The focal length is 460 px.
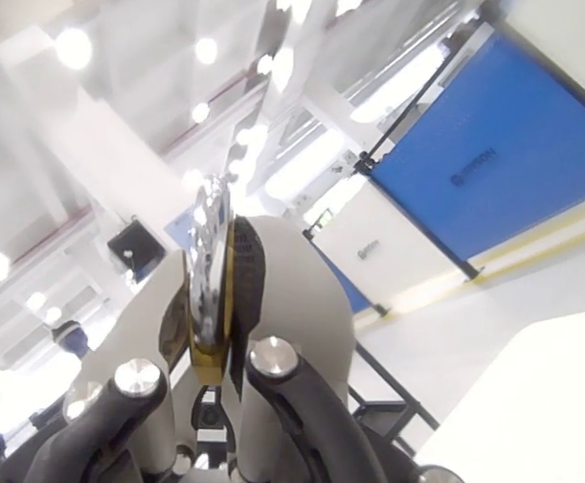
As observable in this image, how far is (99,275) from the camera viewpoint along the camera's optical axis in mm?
5008

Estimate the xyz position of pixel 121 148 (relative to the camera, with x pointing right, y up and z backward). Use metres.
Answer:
(-1.052, 0.582, -2.723)

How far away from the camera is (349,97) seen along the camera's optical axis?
225.04 inches

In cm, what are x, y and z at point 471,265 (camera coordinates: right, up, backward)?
(129.7, -17.6, -357.0)

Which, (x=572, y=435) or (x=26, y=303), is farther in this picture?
(x=26, y=303)

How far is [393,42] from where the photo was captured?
569.9 cm

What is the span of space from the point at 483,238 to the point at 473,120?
91.1cm

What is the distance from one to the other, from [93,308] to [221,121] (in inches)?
109.94

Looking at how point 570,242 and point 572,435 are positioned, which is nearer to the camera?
point 572,435

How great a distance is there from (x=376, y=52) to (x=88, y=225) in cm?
389.2

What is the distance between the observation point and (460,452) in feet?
1.852

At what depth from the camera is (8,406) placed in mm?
5007

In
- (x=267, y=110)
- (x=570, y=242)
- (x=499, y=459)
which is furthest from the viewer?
(x=267, y=110)

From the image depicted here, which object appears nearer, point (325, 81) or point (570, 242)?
point (570, 242)

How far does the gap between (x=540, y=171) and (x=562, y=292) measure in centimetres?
68.8

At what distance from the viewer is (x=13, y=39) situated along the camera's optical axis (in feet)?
6.909

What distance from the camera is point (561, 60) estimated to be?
2.153 meters

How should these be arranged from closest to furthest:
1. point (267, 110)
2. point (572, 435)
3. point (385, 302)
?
point (572, 435) < point (385, 302) < point (267, 110)

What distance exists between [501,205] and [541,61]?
965 millimetres

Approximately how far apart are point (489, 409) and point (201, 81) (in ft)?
13.918

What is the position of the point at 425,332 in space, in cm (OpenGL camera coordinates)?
(96.7, -66.2, -353.0)

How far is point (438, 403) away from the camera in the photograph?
239.6 centimetres

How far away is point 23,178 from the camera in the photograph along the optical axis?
348.6cm
